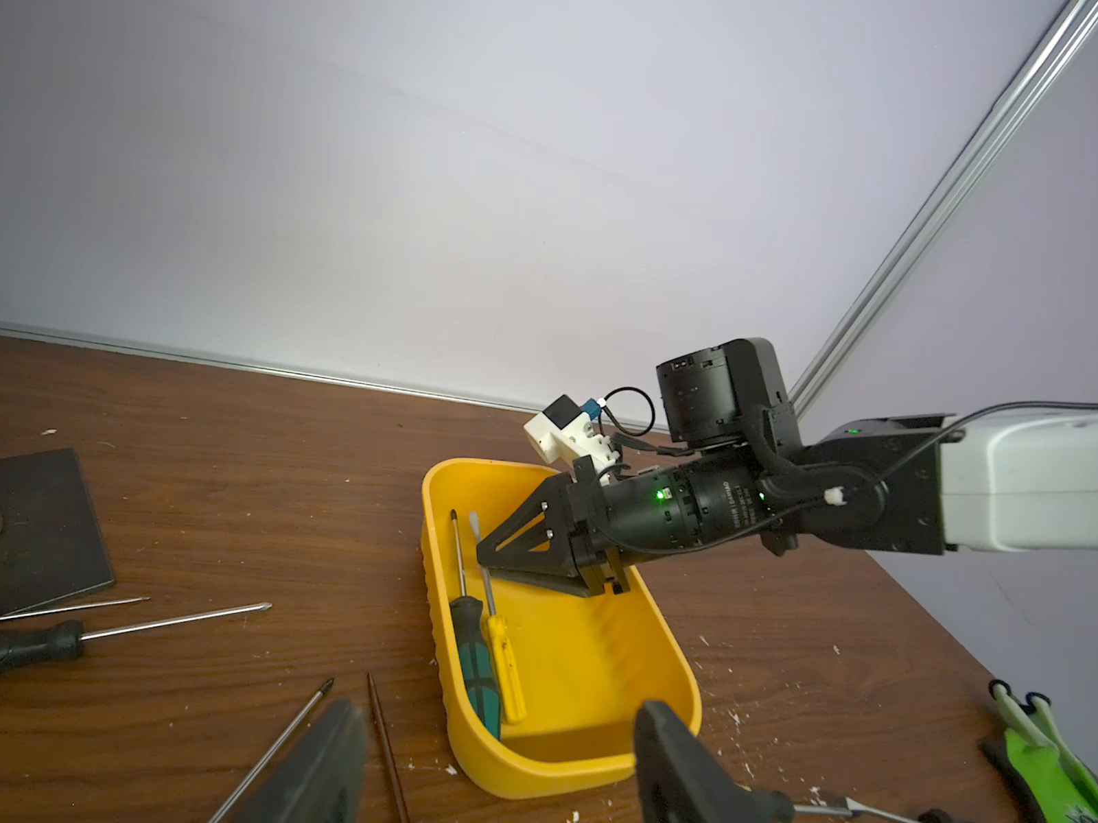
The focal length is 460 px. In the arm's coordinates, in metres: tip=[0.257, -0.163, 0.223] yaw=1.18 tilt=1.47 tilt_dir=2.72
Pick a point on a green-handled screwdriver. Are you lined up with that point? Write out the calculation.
Green-handled screwdriver: pixel (480, 677)
Where the gripper would land if it went straight down: below the image
Gap right in the image ≈ 0.050 m
Gap up in the image ≈ 0.118 m
Image right, in the arm's axes = (cos(yaw), sin(yaw)) = (cos(1.18), sin(1.18)) = (0.381, 0.925)
Image up, in the arm's axes = (-sin(yaw), cos(yaw)) = (-0.925, 0.381)
Move = gap right × image right + gap up × image up = 0.050 × (0.381, 0.925) + 0.118 × (-0.925, 0.381) = (-0.090, 0.091) m
Goal = tip + move = (0.257, -0.163) + (-0.090, 0.091) = (0.167, -0.072) m
Length of the move = √((-0.090)² + 0.091²) = 0.128 m
Lined up (within 0.02 m)? 0.128 ≥ 0.02, so no
